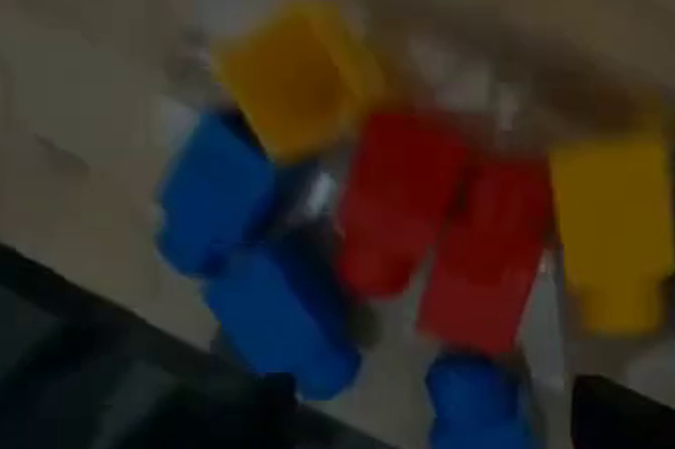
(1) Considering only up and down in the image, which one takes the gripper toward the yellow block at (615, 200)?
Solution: up
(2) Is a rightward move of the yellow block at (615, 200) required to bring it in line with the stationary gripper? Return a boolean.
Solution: False
